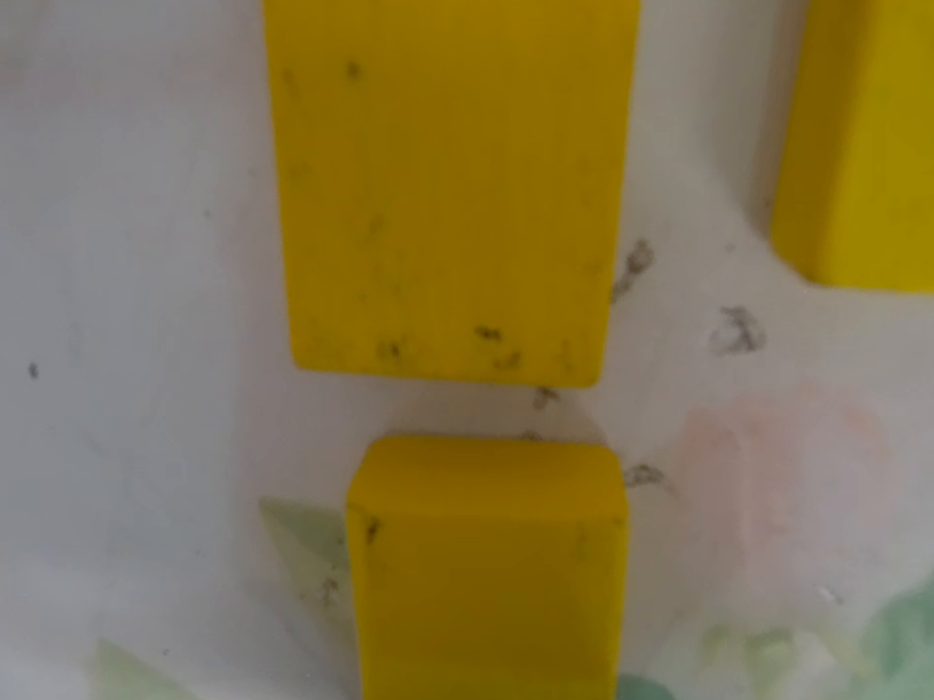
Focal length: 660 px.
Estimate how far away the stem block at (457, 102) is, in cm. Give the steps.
True span ≈ 2.9 cm
Opposite edges: (271, 102), (629, 102)
Span in pixels = 629 - 271 = 358 px
Depth = focal length · true span / span in pixels = 660 · 2.9 / 358 = 5.3 cm
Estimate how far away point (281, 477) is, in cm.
8.5
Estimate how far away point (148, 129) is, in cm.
7.1
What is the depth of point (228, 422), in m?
0.083
